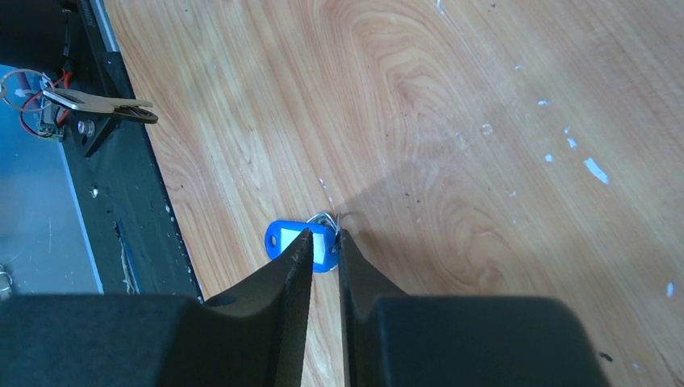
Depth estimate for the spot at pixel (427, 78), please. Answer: 13.3 cm.
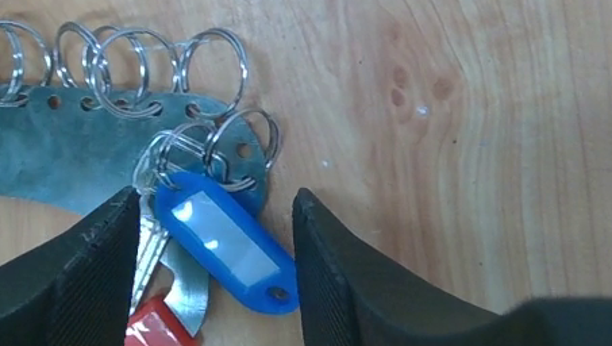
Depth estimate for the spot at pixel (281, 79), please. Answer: 15.3 cm.
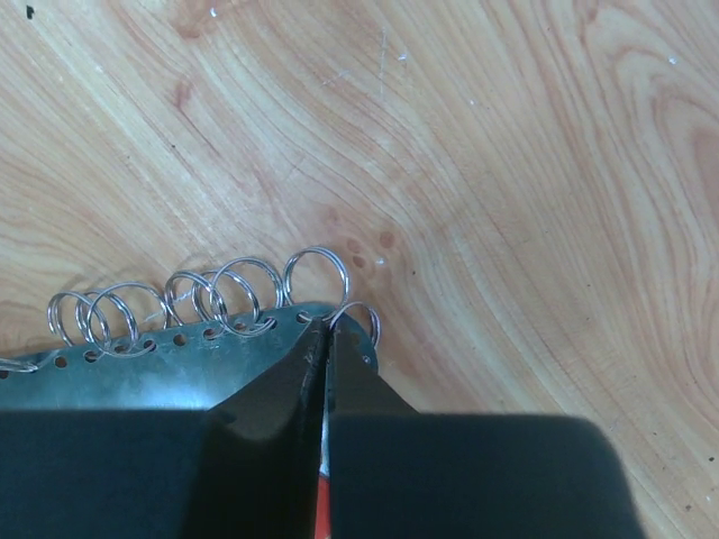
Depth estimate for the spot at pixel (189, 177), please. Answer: 15.1 cm.
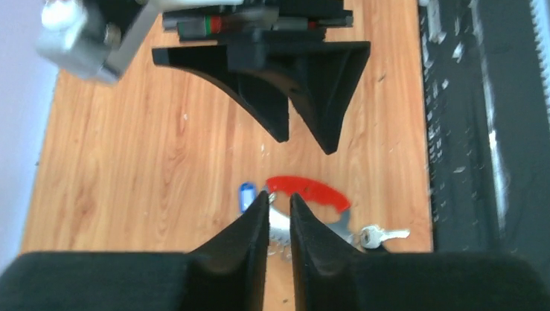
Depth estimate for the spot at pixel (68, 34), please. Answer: 11.2 cm.
